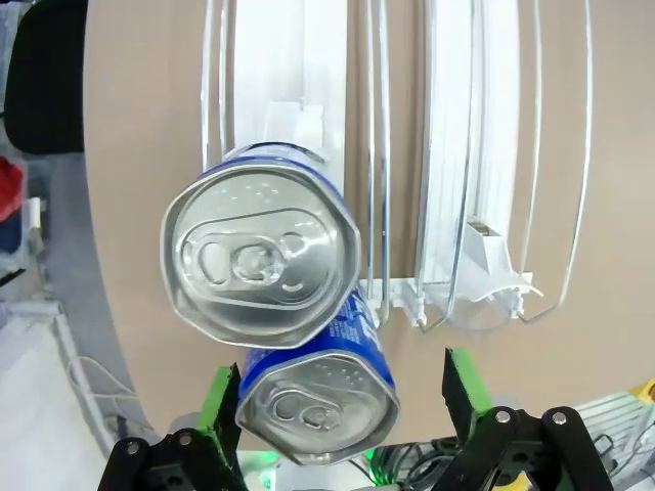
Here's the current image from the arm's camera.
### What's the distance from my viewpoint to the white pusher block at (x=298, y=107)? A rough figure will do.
20 centimeters

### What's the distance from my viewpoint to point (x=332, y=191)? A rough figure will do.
9 centimeters

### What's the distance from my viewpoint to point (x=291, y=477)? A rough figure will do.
44 centimeters

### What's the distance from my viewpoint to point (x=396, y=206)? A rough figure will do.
23 centimeters

